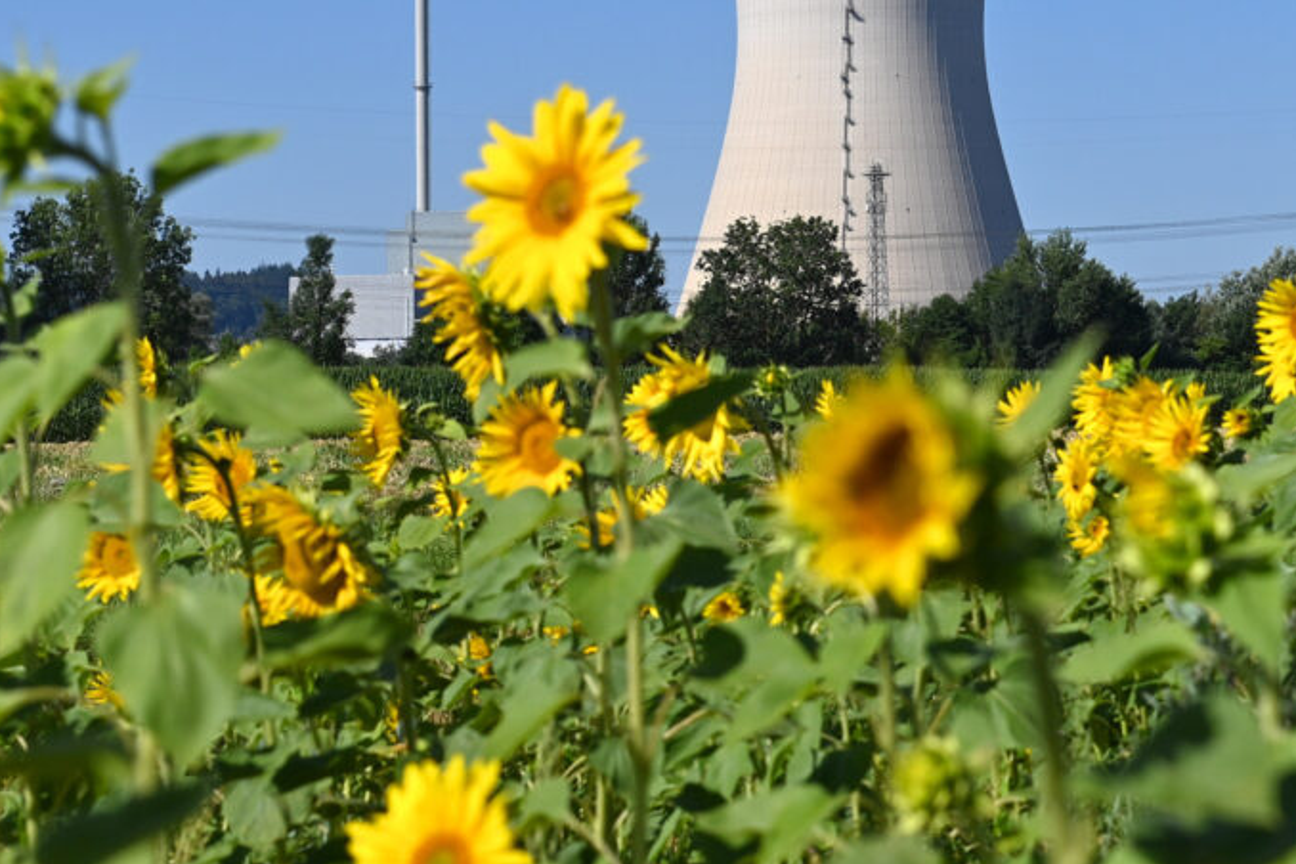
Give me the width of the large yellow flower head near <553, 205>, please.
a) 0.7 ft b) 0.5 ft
b) 0.5 ft
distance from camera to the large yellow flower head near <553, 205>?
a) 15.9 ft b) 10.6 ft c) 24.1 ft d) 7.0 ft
d) 7.0 ft
